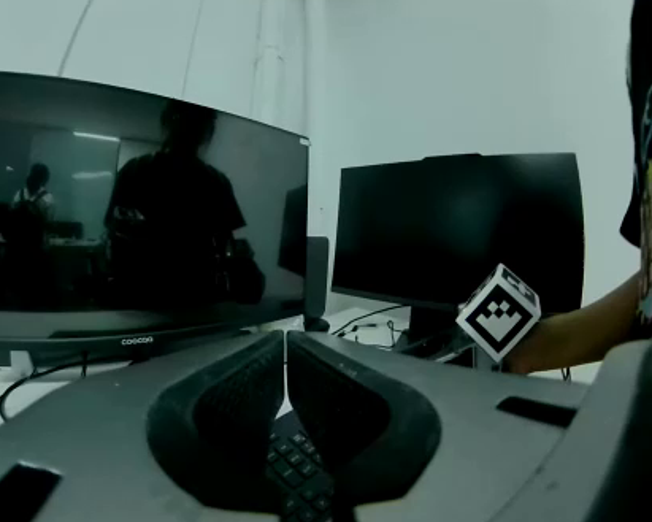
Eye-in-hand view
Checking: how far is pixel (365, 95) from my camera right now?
74.4 cm
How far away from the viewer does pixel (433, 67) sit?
61.7 cm
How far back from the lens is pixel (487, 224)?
45.2 cm
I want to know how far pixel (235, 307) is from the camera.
37.9 cm
